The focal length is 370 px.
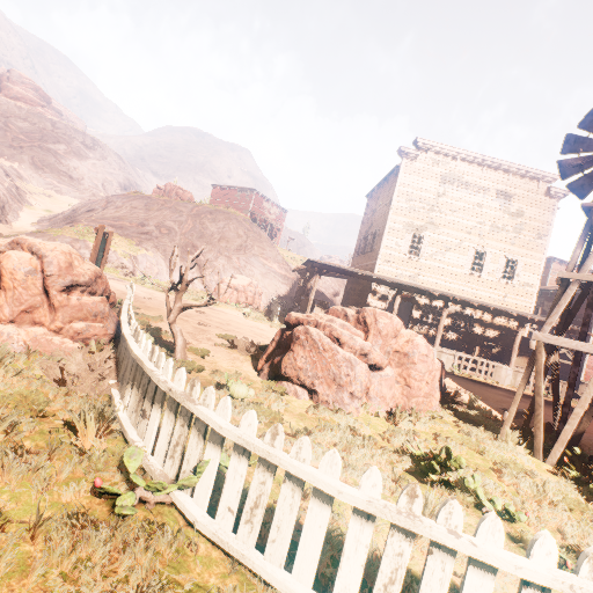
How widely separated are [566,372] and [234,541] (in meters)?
31.2

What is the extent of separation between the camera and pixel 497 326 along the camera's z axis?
2328 cm

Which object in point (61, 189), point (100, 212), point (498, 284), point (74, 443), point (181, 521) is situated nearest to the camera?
point (181, 521)

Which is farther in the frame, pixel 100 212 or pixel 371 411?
pixel 100 212

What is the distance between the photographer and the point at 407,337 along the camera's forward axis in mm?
8681

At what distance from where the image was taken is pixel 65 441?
366cm

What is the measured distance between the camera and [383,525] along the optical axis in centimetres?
385

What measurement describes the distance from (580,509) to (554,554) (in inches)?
190

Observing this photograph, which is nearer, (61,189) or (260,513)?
(260,513)

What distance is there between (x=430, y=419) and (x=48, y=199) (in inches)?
2119

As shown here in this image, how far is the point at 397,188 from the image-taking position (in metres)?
22.6

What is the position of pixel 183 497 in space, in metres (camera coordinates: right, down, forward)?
(-0.94, 1.65, 3.12)

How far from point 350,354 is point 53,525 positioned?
5463mm

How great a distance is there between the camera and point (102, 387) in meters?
4.92

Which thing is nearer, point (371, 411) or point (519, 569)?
point (519, 569)

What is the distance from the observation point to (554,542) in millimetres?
2223

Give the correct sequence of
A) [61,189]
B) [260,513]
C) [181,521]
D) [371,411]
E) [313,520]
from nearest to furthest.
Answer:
1. [313,520]
2. [260,513]
3. [181,521]
4. [371,411]
5. [61,189]

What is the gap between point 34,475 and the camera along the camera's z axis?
300 cm

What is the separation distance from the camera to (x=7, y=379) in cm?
449

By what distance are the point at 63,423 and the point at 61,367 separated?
0.96 metres

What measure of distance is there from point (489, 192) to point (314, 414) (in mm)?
21806

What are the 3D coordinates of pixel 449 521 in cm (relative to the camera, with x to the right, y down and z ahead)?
(91, 134, 233)

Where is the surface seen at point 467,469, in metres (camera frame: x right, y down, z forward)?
(2.55, 2.58, 5.81)
